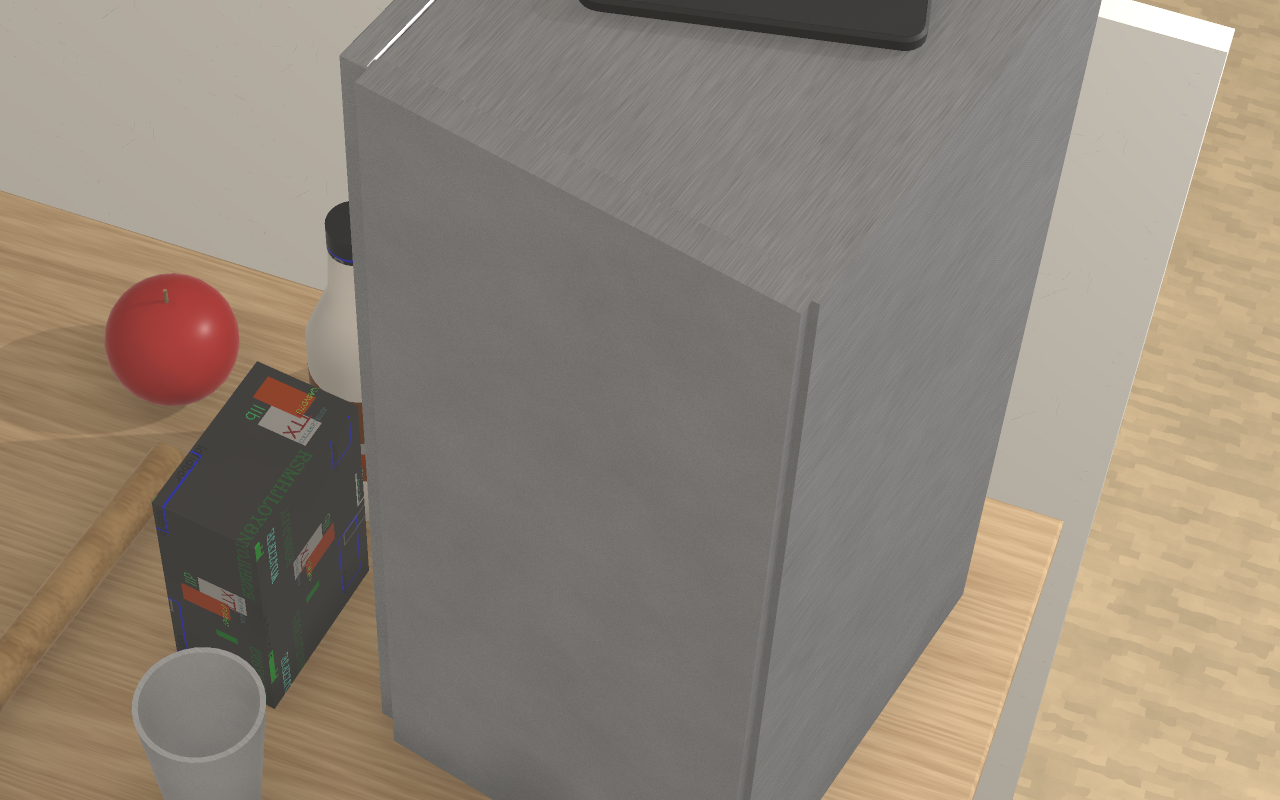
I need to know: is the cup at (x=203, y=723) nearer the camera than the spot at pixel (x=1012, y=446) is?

yep

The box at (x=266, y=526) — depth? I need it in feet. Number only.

4.9

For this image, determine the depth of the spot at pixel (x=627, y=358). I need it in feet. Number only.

3.9

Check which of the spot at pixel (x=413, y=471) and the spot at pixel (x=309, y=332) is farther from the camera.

spot at pixel (x=309, y=332)

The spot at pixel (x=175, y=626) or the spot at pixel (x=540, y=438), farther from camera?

spot at pixel (x=175, y=626)

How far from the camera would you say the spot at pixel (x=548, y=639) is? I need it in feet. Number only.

4.6

